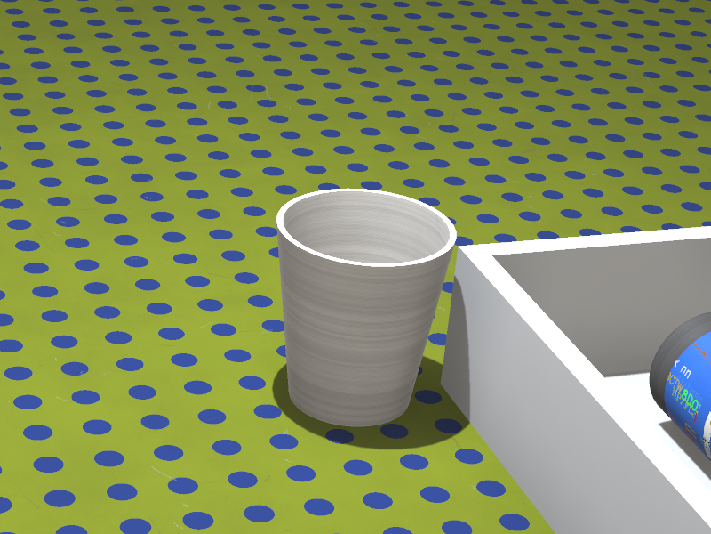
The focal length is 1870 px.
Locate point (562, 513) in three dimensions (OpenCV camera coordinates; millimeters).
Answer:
(88, 105, 798)

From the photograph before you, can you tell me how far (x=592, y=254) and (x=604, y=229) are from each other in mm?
204

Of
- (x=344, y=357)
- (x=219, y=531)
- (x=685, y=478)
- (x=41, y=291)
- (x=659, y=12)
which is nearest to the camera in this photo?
(x=685, y=478)

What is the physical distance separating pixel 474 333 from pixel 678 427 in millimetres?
111

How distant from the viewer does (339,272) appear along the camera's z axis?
0.823m

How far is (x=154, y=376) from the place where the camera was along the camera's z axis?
35.19 inches

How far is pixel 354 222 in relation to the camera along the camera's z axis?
89.4cm

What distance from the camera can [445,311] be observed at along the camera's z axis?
983 millimetres

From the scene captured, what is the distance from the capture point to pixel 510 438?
2.761ft

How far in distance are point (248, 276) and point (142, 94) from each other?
262 mm

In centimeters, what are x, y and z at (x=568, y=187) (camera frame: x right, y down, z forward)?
(13.1, -4.9, 114.6)

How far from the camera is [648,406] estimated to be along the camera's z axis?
0.906 metres

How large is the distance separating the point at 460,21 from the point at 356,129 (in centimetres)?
24.6

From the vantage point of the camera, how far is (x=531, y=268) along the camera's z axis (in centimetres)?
88.6

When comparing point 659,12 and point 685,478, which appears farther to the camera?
point 659,12

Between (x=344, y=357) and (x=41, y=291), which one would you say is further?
(x=41, y=291)

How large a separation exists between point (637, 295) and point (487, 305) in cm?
10.0

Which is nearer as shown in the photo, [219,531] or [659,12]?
[219,531]

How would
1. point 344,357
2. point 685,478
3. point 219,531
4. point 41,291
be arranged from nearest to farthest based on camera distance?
point 685,478 < point 219,531 < point 344,357 < point 41,291

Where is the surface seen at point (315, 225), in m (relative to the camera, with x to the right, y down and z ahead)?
(-0.019, -0.020, 0.886)

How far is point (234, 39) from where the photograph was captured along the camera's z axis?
132.9 cm

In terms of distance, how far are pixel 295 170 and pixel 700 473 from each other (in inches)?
14.59

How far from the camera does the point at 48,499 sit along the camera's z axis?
793 millimetres
